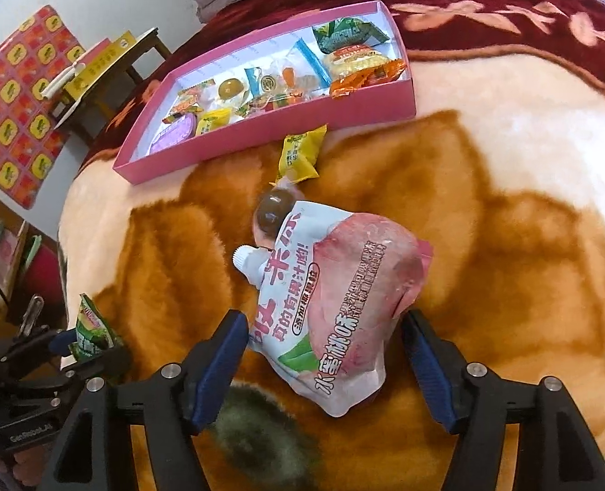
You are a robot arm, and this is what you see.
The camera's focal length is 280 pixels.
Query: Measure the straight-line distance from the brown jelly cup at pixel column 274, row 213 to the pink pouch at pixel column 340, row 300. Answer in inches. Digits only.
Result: 2.9
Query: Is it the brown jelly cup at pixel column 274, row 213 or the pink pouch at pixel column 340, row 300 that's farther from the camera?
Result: brown jelly cup
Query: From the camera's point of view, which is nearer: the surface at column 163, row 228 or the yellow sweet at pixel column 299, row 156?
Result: yellow sweet at pixel column 299, row 156
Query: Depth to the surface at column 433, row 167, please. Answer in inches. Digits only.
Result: 5.6
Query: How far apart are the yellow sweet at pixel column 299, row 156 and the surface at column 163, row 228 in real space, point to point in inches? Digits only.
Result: 5.0
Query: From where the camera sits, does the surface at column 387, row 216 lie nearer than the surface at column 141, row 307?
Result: yes
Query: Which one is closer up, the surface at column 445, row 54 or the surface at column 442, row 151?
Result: surface at column 442, row 151
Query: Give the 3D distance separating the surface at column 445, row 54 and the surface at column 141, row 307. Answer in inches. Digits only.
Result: 12.6
